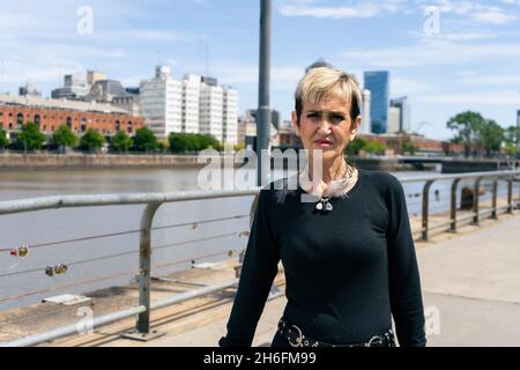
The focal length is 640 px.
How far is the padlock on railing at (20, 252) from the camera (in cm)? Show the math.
Edge pixels: (9, 253), (28, 250)
Physical size ≈ 10.6 cm
Size in the image = √((28 - 9)² + (253 - 250)²) = 19 px
Distance = focal length · physical size / size in the image = 640 · 10.6 / 19 = 357.1 cm
